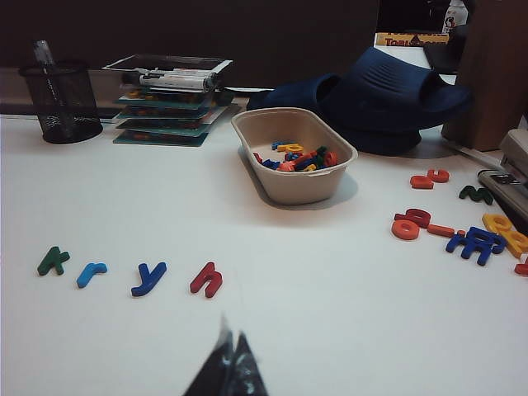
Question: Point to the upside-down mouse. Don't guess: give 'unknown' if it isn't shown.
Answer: unknown

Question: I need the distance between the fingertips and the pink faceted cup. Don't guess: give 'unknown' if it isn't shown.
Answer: unknown

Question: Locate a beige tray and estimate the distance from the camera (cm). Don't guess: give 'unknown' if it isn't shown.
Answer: (294, 186), 37.4 centimeters

